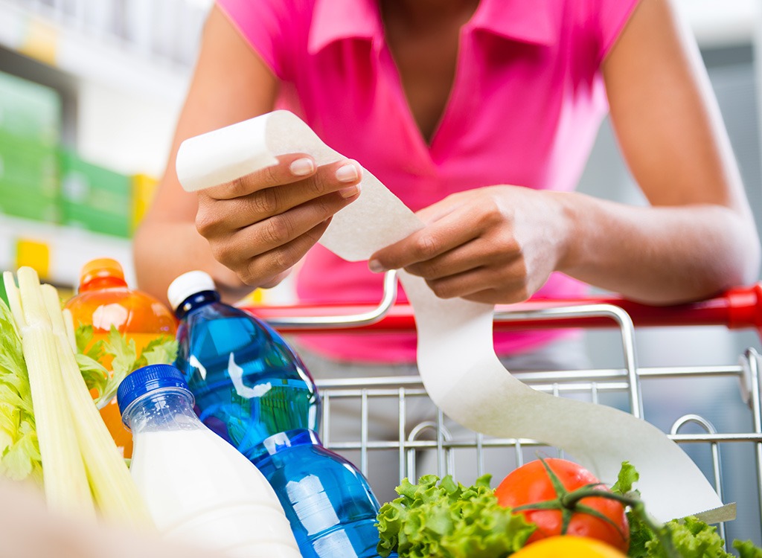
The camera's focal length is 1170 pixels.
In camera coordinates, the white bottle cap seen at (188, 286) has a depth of 810 millimeters.
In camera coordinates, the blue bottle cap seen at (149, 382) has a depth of 682 millimeters.
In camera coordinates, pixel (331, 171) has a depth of 712 millimeters.
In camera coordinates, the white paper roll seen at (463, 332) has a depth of 829 millimeters.
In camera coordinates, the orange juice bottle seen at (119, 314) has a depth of 834 millimeters.
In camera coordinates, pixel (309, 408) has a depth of 787 millimeters.
